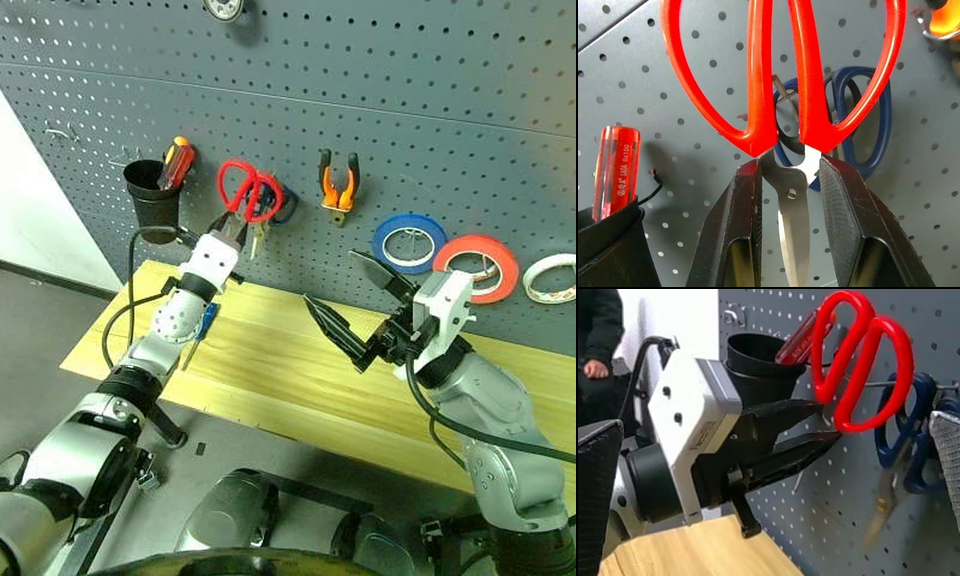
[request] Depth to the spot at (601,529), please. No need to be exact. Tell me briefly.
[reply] About 9 centimetres.
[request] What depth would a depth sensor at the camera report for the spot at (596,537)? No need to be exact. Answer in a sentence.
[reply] It's about 8 centimetres away.
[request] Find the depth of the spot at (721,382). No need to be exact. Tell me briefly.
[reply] Maybe 23 centimetres.
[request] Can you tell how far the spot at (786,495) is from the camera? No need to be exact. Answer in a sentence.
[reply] I'd say 61 centimetres.
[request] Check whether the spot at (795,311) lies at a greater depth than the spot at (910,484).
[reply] Yes.
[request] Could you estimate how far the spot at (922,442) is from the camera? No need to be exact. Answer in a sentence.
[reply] The camera is 31 centimetres from the spot at (922,442).
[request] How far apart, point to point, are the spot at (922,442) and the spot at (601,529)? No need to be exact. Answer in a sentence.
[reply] The distance is about 26 centimetres.
